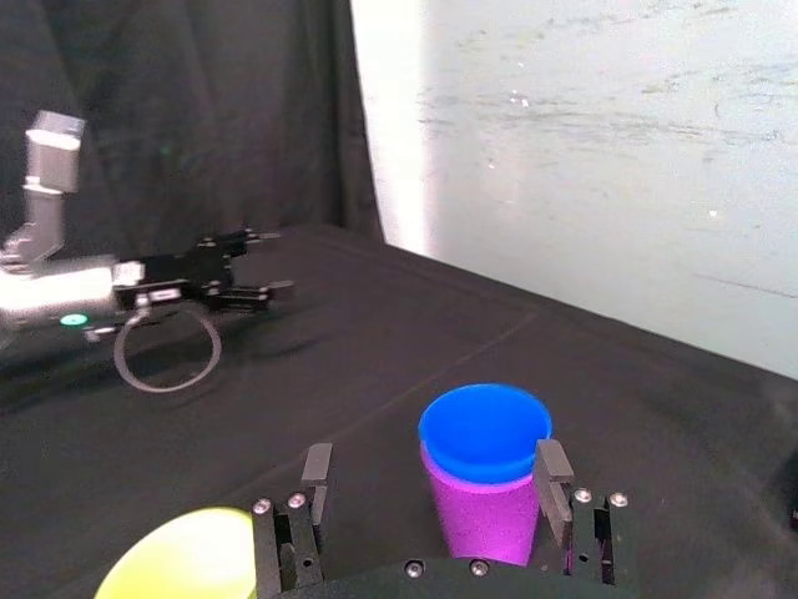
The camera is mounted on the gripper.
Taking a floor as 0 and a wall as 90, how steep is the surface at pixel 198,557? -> 75°
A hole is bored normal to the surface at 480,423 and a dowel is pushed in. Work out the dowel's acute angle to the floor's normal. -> 80°
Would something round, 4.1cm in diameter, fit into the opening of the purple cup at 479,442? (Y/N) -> Y
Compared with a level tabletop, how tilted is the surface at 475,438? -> 82°
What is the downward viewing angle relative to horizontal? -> 25°
